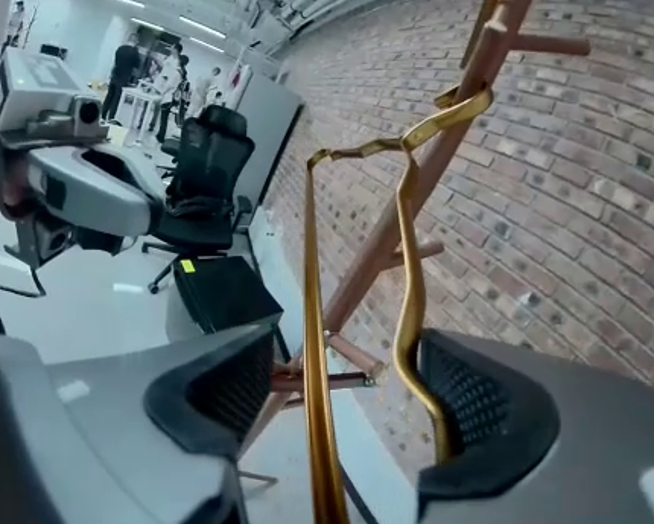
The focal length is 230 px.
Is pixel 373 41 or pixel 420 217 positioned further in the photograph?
pixel 373 41

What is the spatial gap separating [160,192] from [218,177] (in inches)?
60.89

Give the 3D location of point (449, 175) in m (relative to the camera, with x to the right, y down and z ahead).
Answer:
(0.416, -0.284, 0.677)

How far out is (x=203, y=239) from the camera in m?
1.248

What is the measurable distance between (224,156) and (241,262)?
778 millimetres

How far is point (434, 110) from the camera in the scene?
2.353ft

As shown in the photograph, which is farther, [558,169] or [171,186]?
[171,186]

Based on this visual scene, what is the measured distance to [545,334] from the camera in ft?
1.421

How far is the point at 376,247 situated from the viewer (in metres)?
0.232

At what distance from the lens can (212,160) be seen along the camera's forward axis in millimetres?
1376

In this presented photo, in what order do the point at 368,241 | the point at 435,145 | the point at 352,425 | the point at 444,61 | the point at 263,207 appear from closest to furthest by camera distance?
1. the point at 435,145
2. the point at 368,241
3. the point at 444,61
4. the point at 352,425
5. the point at 263,207

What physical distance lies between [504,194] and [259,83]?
6.068 ft

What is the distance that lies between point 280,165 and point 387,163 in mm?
1324

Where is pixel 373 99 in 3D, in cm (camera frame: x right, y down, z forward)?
(23.7, -85.4, 101.3)

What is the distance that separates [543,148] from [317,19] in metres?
3.066

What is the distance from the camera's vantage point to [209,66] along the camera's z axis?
3.446 m

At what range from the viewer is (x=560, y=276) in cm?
41.1

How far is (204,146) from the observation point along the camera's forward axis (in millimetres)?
1310

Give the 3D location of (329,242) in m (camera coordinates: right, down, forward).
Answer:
(0.012, -0.100, 1.220)

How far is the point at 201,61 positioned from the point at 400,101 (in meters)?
5.047

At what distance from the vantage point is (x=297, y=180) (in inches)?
63.85

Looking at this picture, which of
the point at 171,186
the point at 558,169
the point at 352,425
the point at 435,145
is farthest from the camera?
the point at 171,186

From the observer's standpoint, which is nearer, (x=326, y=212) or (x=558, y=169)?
(x=558, y=169)
